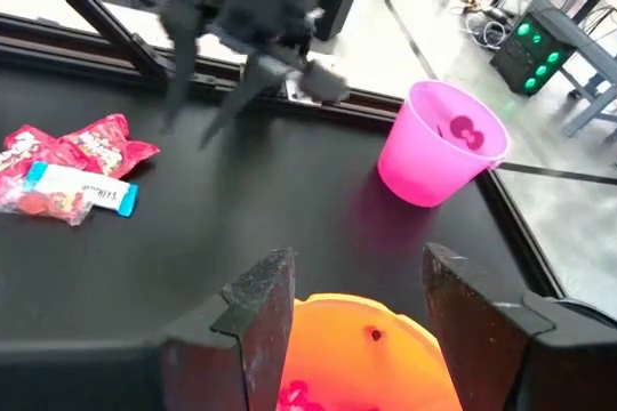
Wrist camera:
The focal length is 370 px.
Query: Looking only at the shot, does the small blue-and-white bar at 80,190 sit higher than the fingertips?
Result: Yes.
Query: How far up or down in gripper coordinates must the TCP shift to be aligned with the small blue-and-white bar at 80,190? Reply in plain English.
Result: The TCP, moving up or down in the tool frame to center on the small blue-and-white bar at 80,190, needs to go 5.2cm down.
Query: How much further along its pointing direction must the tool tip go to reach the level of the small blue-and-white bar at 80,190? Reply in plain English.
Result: Roughly 22.9cm.
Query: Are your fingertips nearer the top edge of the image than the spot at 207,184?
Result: No.
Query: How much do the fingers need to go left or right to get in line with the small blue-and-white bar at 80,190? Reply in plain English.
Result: 23.4cm left to line up with the small blue-and-white bar at 80,190.
